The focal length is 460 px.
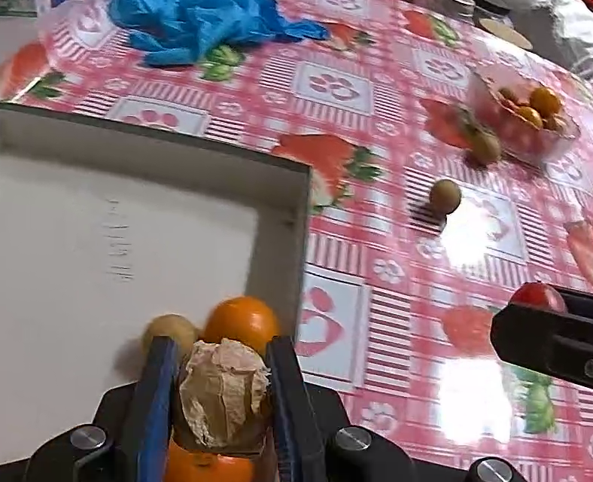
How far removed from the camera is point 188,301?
0.749 ft

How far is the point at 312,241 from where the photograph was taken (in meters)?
0.280

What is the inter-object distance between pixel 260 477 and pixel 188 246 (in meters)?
0.130

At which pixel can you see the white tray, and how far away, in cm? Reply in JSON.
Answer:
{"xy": [98, 236], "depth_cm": 24.0}

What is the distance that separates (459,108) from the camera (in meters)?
0.440

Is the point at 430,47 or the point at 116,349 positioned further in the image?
the point at 430,47

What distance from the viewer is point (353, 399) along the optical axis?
21.8 cm

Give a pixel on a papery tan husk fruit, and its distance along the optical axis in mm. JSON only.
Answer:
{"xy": [222, 392], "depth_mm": 104}

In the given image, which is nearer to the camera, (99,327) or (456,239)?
(99,327)

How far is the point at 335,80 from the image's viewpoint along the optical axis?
0.416 metres

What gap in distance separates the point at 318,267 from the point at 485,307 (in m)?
0.111

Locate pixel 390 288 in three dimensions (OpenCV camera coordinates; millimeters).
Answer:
(56, 28, 269)

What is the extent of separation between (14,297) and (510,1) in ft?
8.287

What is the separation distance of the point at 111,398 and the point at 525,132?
38.6cm

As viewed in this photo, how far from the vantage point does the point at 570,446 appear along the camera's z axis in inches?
8.78

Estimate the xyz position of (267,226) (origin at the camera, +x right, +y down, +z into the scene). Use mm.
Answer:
(-17, -9, 274)

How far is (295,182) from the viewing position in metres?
0.275

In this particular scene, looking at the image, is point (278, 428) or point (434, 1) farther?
point (434, 1)

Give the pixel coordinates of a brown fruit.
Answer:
(171,330)

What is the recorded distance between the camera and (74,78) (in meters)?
0.334
